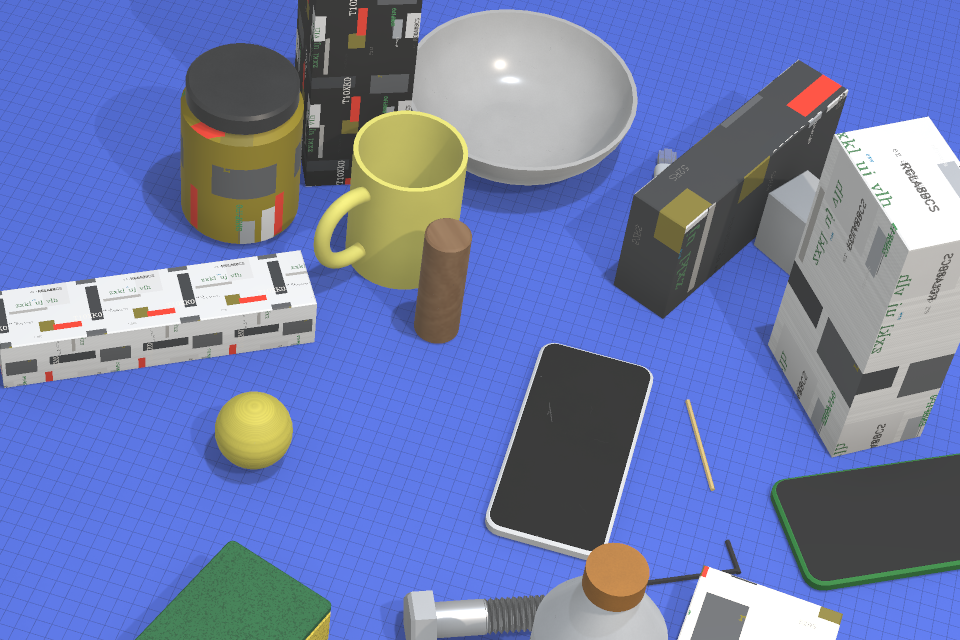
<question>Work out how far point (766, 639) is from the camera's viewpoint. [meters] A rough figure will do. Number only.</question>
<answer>1.1</answer>
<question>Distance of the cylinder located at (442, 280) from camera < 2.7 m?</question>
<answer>yes</answer>
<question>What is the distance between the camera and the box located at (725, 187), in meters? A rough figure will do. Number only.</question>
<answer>1.3</answer>
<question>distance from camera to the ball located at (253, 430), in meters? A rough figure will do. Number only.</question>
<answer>1.2</answer>
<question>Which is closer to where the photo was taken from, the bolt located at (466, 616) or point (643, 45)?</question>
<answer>bolt located at (466, 616)</answer>
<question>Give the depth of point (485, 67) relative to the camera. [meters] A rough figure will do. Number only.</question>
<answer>1.4</answer>
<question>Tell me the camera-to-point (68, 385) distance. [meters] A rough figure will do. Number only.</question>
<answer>1.2</answer>
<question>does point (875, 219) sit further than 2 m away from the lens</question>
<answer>no</answer>
